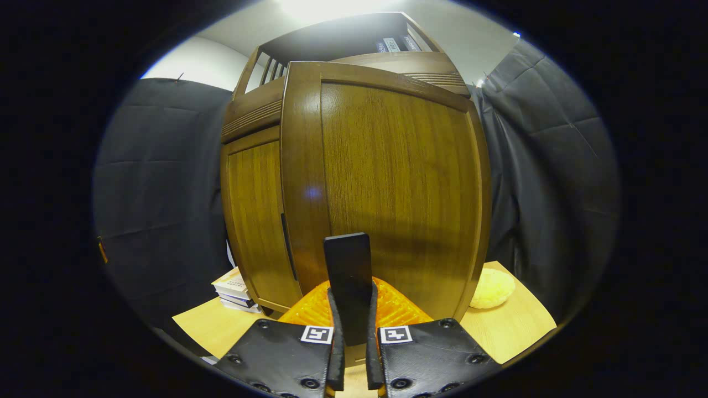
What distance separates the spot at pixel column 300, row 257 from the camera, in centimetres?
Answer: Looks like 15.4 cm.
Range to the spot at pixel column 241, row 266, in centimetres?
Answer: I'd estimate 37.7 cm.
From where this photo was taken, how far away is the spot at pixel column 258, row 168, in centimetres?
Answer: The camera is 32.3 cm from the spot at pixel column 258, row 168.
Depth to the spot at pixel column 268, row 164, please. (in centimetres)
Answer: I'd estimate 31.5 cm.
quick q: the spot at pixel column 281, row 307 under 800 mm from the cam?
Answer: yes
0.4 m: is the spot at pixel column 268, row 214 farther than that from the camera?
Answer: no
